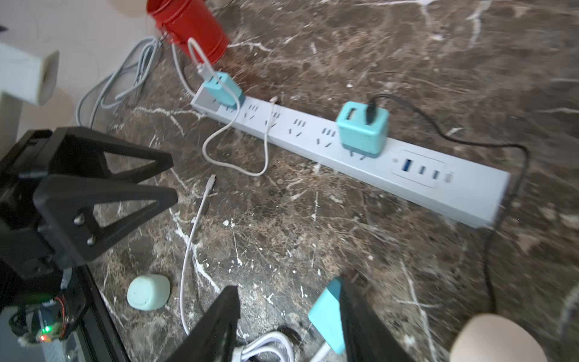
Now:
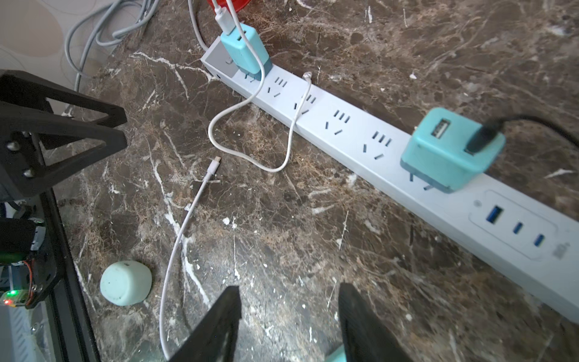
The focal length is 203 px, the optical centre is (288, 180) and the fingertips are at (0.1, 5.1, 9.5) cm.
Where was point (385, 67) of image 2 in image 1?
[329, 83]
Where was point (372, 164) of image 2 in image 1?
[325, 151]
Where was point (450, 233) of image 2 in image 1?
[385, 186]
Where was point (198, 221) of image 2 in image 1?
[203, 229]
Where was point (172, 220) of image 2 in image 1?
[181, 234]
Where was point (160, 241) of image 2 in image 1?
[173, 253]
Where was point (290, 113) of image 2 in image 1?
[263, 128]
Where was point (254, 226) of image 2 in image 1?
[248, 221]
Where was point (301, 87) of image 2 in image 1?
[268, 108]
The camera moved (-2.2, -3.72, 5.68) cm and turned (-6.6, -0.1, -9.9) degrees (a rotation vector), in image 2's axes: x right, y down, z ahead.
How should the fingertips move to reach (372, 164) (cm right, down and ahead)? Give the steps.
Same point in image 1: (325, 151)
Lens distortion: small
Corrected for the turn = (325, 151) rotated by (6.6, 0.1, 9.9) degrees = (333, 134)
Disparity in x = 333 - 372 = -39 px
Pixels from centre = 333 - 288 = 45 px
Depth = (focal length × move right - pixels from centre × move ahead) / disparity = (203 × (-2.2) - 45 × 5.68) / (-39) = (-446.6 - 255.6) / (-39) = -702.2 / (-39) = 18.0 cm
Right of the camera = (x - centre x) × depth / focal length = (372 - 288) × 18.0 / 203 = 7.4 cm
Down from the camera = (y - centre y) × depth / focal length = (164 - 180) × 18.0 / 203 = -1.4 cm
Offset = (right, down, depth) - fingertips = (7.4, -1.4, 18.0) - (0.1, 5.1, 9.5) = (7.3, -6.5, 8.5) cm
If I closed now, would that point be between the fingertips? no
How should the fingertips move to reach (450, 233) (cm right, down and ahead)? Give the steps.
Same point in image 1: (385, 186)
Lens distortion: small
Corrected for the turn = (385, 186) rotated by (6.6, 0.1, 9.9) degrees = (385, 179)
Disparity in x = 385 - 450 = -65 px
Pixels from centre = 385 - 288 = 97 px
Depth = (focal length × move right - pixels from centre × move ahead) / disparity = (203 × (-2.2) - 97 × 5.68) / (-65) = (-446.6 - 550.96) / (-65) = -997.56 / (-65) = 15.3 cm
Right of the camera ≈ 12.2 cm
Down from the camera ≈ 3.8 cm
Offset = (right, down, depth) - fingertips = (12.2, 3.8, 15.3) - (0.1, 5.1, 9.5) = (12.1, -1.3, 5.8) cm
If I closed now, would that point be between the fingertips? no
